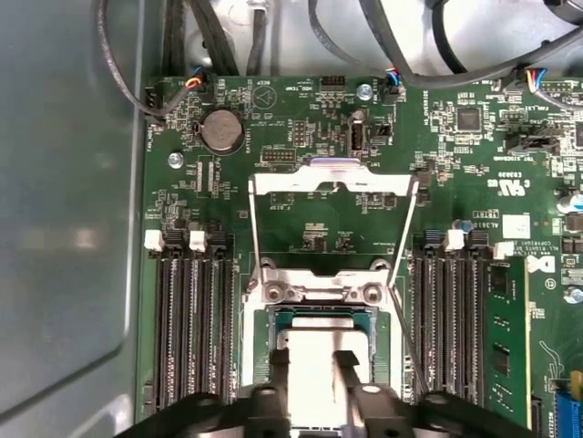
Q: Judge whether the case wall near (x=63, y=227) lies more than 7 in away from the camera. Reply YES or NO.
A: NO
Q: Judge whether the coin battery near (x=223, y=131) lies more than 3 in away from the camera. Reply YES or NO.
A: YES
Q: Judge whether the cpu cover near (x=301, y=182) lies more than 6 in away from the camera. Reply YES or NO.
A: NO
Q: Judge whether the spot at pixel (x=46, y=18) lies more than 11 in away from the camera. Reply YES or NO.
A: NO
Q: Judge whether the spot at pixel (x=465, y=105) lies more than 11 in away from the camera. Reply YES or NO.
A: NO
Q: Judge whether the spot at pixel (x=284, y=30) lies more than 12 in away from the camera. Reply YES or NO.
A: NO
